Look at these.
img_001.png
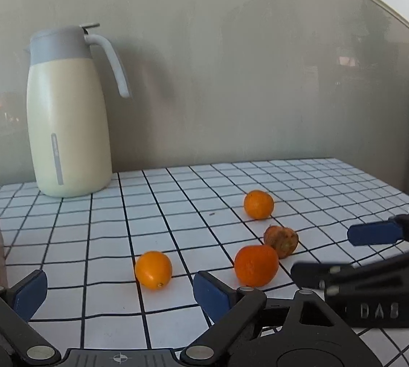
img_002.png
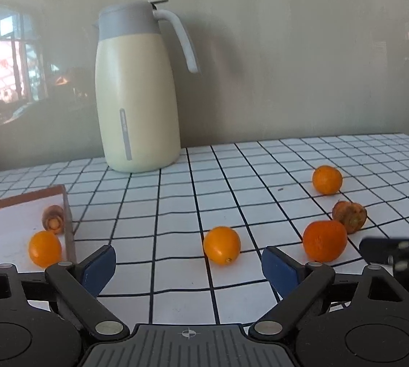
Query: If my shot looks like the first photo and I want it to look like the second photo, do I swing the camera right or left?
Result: Left
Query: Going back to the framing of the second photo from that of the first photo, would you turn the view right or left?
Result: Left
